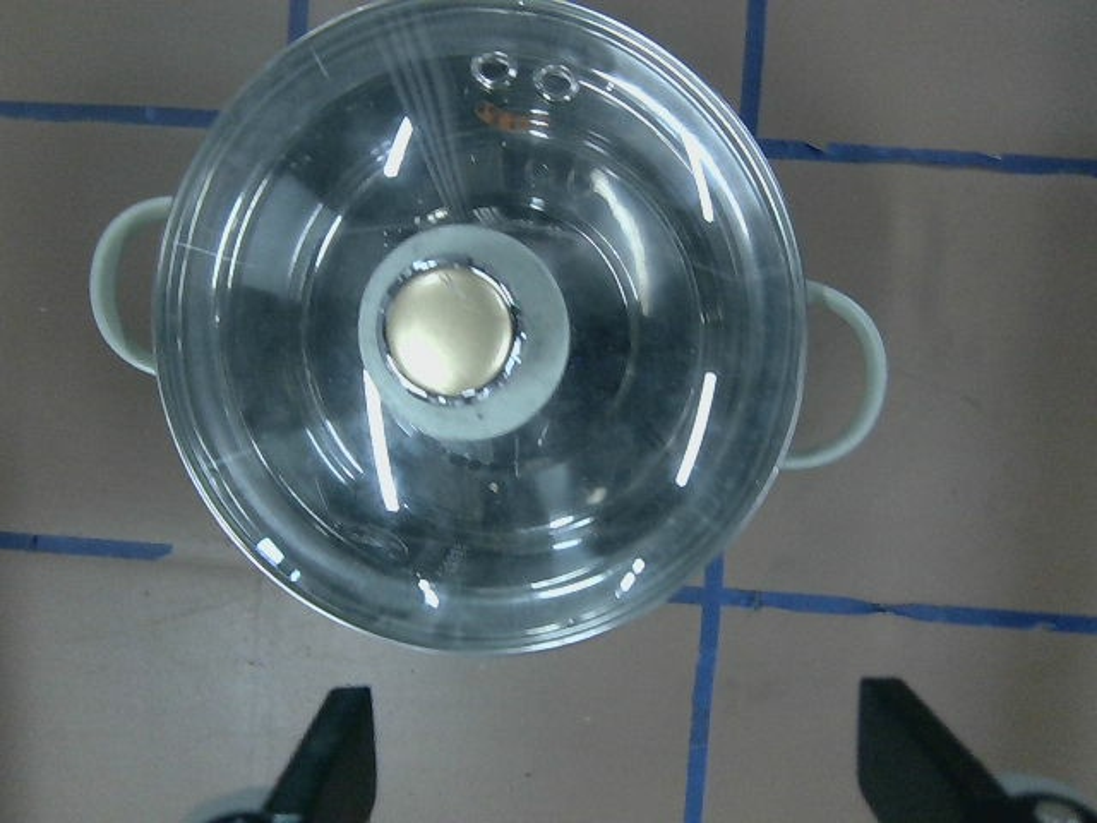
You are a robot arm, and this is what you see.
the pot handle at (146, 213) compared to the lid at (482, 290), nearer:
The lid
the metallic-beige knob width, estimated:
37 millimeters
